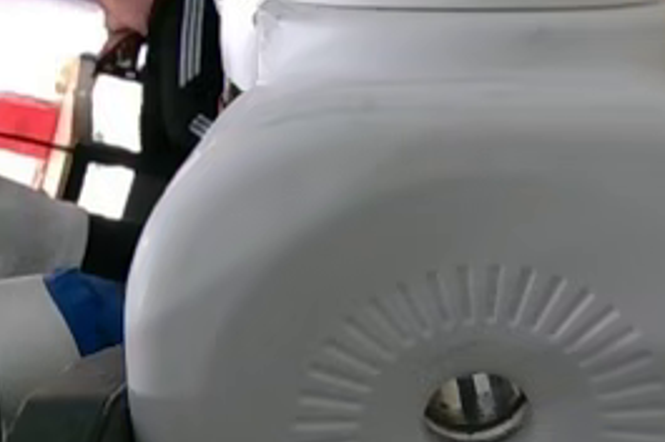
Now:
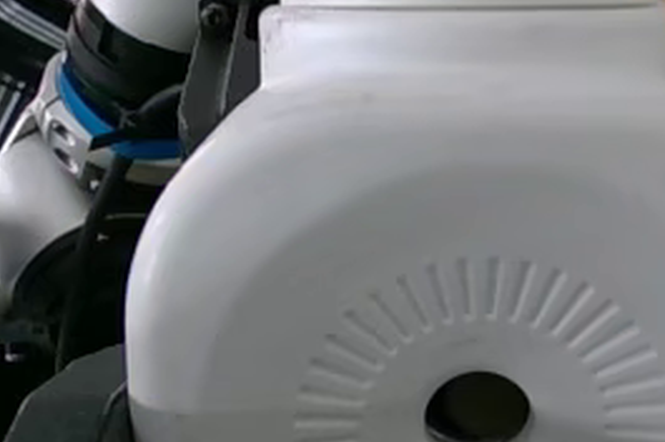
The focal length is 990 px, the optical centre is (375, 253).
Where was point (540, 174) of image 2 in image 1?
moved
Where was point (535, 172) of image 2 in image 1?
moved
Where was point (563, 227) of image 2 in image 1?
moved
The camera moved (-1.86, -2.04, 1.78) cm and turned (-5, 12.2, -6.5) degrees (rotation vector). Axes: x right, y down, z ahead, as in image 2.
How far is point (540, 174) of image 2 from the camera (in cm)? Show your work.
Match in image 1: it moved, so can't triangulate
Estimated depth ≈ 7.0 cm
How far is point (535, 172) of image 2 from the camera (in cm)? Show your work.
Match in image 1: it moved, so can't triangulate
Estimated depth ≈ 7.0 cm
